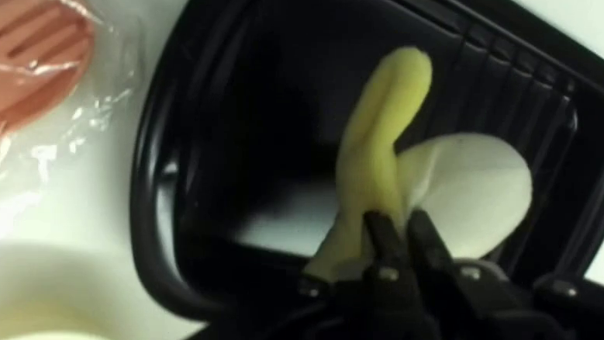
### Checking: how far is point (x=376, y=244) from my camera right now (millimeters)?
Approximately 147 millimeters.

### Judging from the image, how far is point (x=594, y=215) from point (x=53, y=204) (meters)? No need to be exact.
Straight line: 0.26 meters.

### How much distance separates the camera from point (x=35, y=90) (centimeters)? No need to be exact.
It's roughly 17 centimeters from the lens.

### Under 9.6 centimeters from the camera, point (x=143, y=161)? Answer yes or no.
No.

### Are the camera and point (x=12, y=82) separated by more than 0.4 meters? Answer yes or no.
No.

